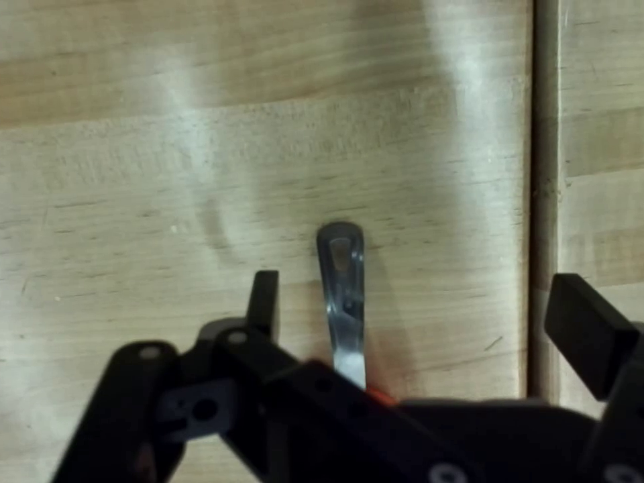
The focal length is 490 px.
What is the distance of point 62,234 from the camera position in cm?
21.5

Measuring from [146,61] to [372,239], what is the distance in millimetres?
118

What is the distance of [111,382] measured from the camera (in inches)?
3.84

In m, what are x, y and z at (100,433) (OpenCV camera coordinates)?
(-0.038, 0.033, 0.085)

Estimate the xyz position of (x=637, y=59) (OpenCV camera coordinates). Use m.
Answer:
(0.127, -0.074, 0.198)

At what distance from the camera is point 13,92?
0.200 metres

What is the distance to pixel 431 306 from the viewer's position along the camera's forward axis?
0.225 metres

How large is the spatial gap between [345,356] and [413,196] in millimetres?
74

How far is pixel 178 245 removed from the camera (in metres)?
0.217

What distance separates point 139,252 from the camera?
0.218m

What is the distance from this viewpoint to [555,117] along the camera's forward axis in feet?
0.671

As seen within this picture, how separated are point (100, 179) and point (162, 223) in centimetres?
3.1

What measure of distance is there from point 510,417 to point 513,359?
0.496 feet

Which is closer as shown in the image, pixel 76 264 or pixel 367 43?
pixel 367 43

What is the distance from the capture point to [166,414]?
0.338 feet

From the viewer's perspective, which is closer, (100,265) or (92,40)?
(92,40)

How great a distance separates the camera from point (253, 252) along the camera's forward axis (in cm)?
21.8

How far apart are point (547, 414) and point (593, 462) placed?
2.2 cm

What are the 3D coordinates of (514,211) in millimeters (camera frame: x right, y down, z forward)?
(84, -13, 213)

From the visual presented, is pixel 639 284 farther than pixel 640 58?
Yes

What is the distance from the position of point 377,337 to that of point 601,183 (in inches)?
4.68
